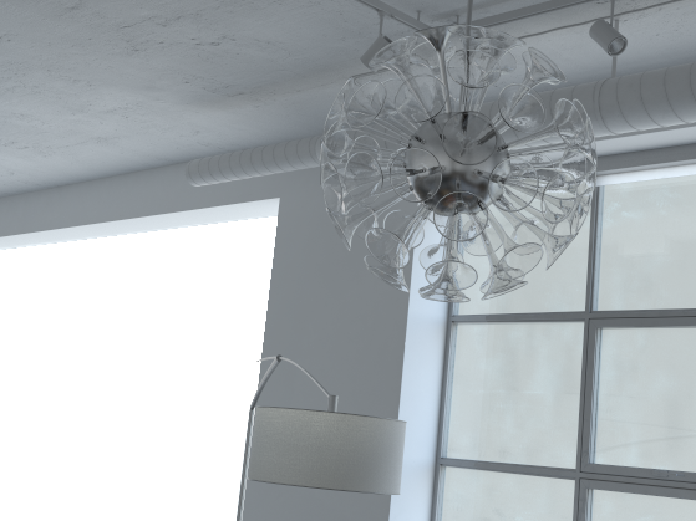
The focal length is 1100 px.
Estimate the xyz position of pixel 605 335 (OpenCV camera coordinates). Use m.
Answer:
(3.98, 1.15, 17.00)

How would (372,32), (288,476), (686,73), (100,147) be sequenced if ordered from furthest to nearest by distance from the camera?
(100,147) → (372,32) → (686,73) → (288,476)

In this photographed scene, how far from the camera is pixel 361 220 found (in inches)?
86.3

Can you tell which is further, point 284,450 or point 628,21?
point 628,21

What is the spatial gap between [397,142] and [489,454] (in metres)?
13.7

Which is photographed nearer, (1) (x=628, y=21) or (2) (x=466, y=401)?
(1) (x=628, y=21)

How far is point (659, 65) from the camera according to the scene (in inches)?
195

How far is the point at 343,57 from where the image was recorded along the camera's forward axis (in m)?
5.29

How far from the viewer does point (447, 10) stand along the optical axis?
461 cm

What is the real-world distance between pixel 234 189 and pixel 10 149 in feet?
5.85

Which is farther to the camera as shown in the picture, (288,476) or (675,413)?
(675,413)

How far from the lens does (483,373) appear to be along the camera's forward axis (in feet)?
52.3

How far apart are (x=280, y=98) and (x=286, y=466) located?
11.1 ft

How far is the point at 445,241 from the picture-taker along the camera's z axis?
2.25 metres

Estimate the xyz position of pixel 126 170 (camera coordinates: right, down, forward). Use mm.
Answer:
(-1617, -656, 8072)

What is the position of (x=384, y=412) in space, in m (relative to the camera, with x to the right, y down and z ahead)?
(0.19, 0.80, 5.85)

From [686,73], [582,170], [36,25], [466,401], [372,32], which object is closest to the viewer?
[582,170]

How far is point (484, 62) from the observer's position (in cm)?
201

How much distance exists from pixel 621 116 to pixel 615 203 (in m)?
13.6

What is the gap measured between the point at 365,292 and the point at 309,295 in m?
0.46

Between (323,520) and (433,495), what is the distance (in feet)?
2.03

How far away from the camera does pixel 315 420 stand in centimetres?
296

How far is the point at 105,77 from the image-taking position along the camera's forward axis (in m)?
5.98
